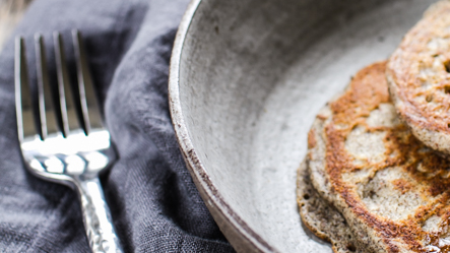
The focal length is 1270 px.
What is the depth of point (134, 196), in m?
0.39
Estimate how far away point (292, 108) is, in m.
0.42
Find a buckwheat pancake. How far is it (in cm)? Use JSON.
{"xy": [405, 202], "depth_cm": 37.2}
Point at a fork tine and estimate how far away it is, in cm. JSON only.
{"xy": [23, 95], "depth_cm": 42.3}
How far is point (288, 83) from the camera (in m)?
0.42
